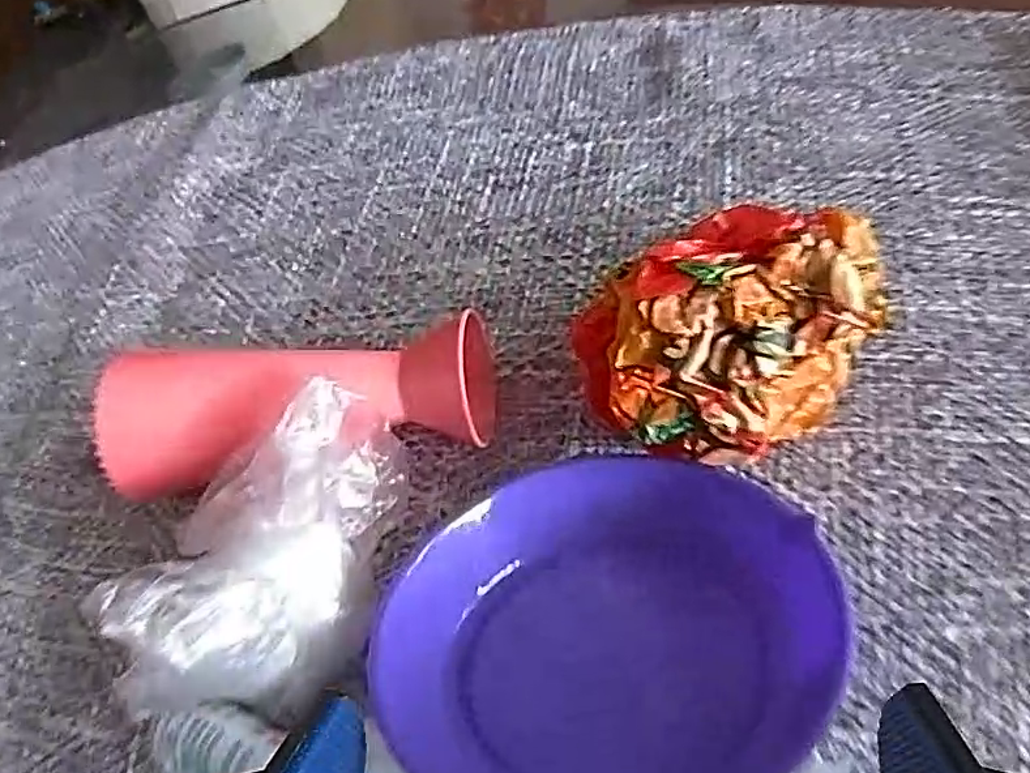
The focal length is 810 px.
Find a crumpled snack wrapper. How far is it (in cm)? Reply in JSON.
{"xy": [731, 328], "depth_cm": 13.3}
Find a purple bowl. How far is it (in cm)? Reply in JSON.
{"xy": [611, 650], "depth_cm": 12.8}
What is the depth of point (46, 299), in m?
0.237
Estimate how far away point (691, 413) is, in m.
0.135
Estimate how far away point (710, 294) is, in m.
0.133
